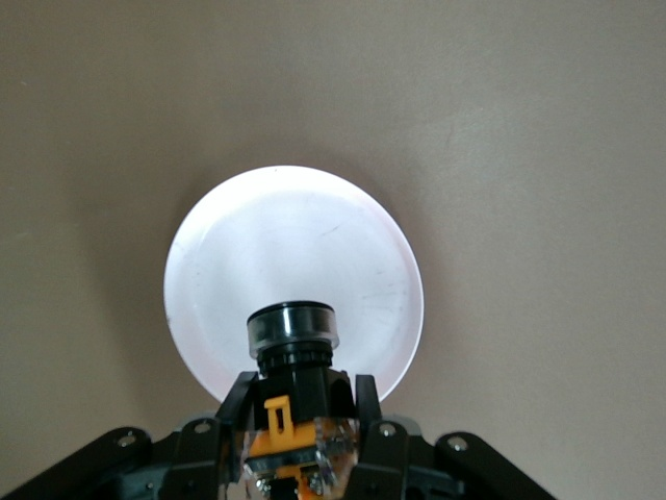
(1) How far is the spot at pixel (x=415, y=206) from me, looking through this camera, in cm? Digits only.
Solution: 27.2
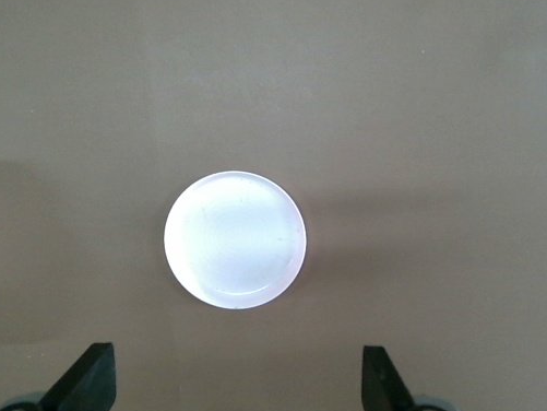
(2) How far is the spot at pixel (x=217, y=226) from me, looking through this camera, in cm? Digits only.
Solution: 56.6
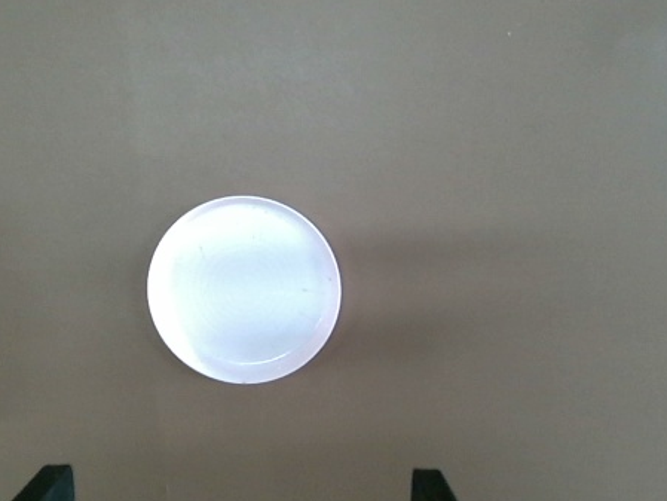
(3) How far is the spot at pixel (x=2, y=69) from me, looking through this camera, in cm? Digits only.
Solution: 51.3
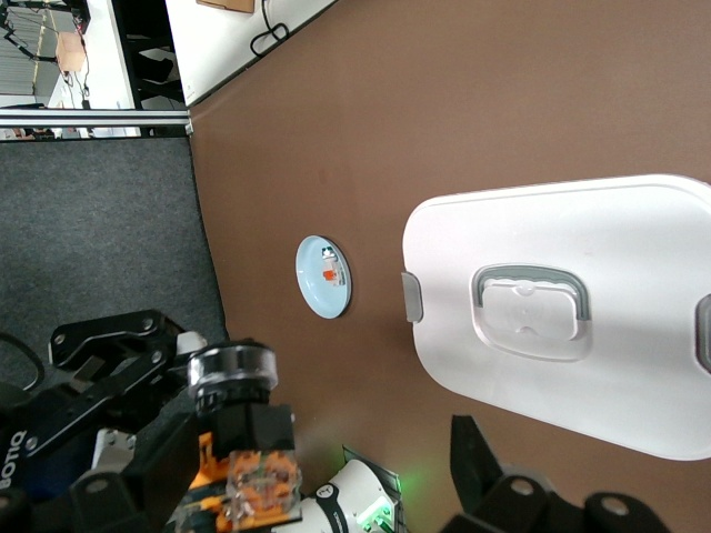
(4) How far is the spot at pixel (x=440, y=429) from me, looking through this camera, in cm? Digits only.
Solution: 77.8
